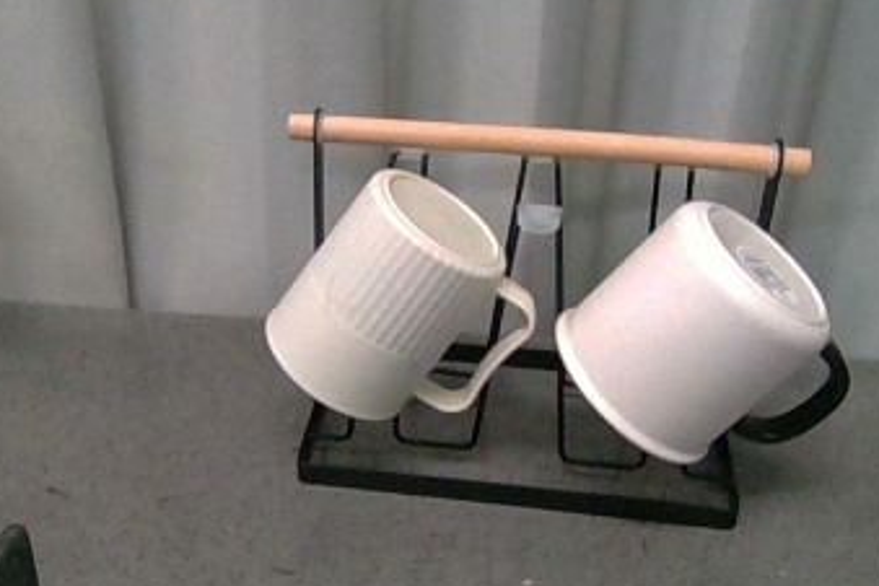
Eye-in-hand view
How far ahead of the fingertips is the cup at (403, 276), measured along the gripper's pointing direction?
0.330 m.
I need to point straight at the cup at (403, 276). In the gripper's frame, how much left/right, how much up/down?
0.011 m right, 0.142 m down.
